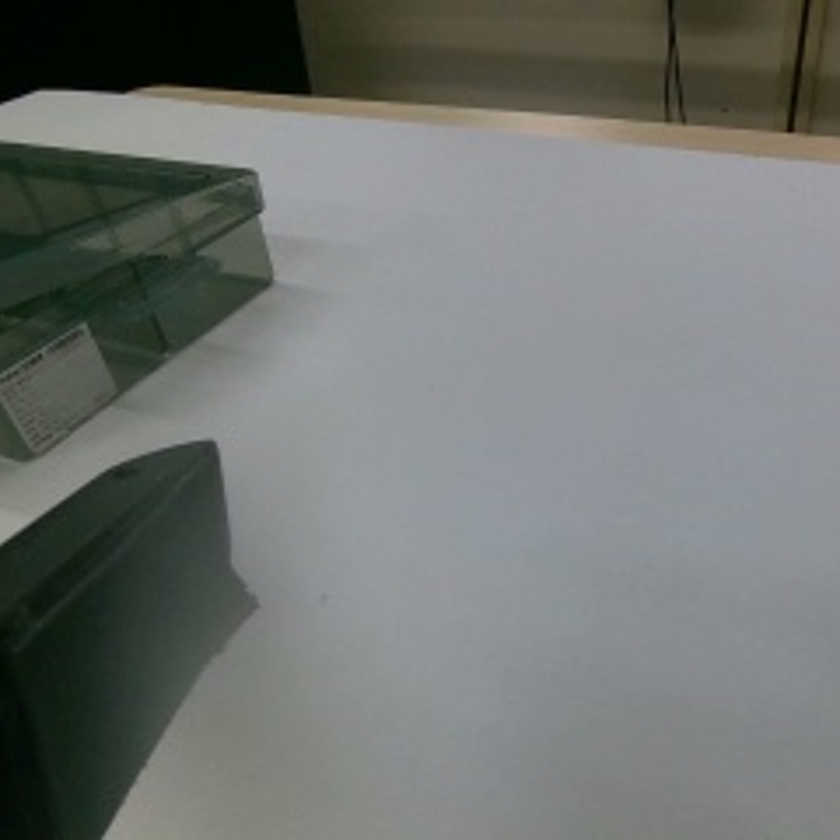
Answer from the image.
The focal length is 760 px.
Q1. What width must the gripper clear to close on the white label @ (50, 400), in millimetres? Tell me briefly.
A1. The span of the white label @ (50, 400) from edge to edge is 33 millimetres.

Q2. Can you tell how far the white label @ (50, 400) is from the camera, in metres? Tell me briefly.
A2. From where the picture was taken, the white label @ (50, 400) is about 0.240 metres away.

